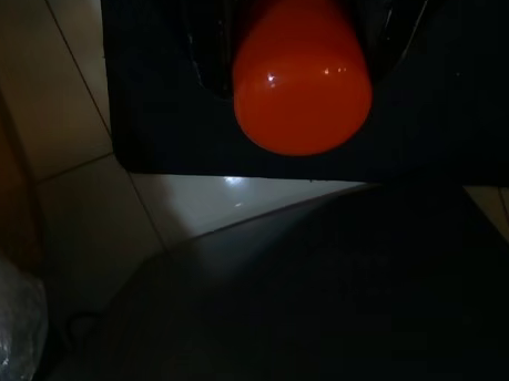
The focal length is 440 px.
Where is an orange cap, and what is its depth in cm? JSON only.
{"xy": [299, 71], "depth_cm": 7.0}
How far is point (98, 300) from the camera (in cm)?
88.7
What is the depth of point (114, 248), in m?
0.850
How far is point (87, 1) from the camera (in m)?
0.713
